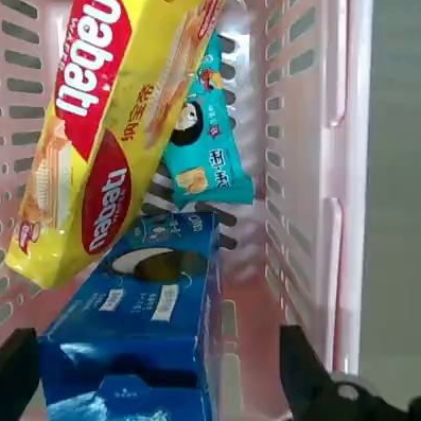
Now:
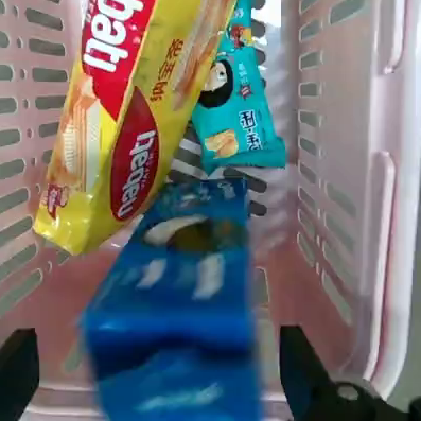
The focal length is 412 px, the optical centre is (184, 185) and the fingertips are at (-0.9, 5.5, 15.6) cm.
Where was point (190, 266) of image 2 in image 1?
[152, 292]
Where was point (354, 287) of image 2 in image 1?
[311, 324]
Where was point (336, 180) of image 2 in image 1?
[295, 220]
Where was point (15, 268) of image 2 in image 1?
out of view
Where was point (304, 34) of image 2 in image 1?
[270, 79]
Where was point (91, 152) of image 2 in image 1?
[63, 189]
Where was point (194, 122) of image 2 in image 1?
[166, 159]
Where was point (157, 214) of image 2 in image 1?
[127, 245]
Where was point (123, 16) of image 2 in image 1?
[94, 66]
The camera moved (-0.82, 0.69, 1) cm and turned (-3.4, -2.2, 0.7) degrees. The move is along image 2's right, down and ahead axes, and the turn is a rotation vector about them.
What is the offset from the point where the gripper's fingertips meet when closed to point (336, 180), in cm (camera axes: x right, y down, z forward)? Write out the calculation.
Match in image 1: (295, 220)
Lens distortion: small
Without the rotation = (295, 220) rotated by (3.4, 2.2, -0.7) degrees = (312, 194)
Parallax in x = 312 - 336 = -24 px
Pixels from centre = 312 - 184 = 128 px
Depth = (focal length * move right - pixels from centre * move ahead) / parallax = (412 * (-0.82) - 128 * 1) / (-24) = (-337.84 - 128) / (-24) = -465.84 / (-24) = 19.4 cm
Right of the camera = (x - centre x) * depth / focal length = (336 - 184) * 19.4 / 412 = 7.2 cm
Down from the camera = (y - centre y) * depth / focal length = (180 - 185) * 19.4 / 412 = -0.2 cm
From the fingertips = (right, down, depth) - fingertips = (7.2, -0.2, 19.4) - (-0.9, 5.5, 15.6) = (8.1, -5.7, 3.8) cm
If I closed now, would that point be between the fingertips? no
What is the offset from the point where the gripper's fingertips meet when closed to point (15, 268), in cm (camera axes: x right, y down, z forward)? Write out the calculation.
Match in image 1: out of view, so can't triangulate
Depth by eye: about 22.4 cm
Right of the camera = (x - centre x) * depth / focal length = (15 - 184) * 22.4 / 412 = -9.2 cm
Down from the camera = (y - centre y) * depth / focal length = (268 - 185) * 22.4 / 412 = 4.5 cm
From the fingertips = (right, down, depth) - fingertips = (-9.2, 4.5, 22.4) - (-0.9, 5.5, 15.6) = (-8.3, -1.0, 6.8) cm
If I closed now, would that point be between the fingertips? no
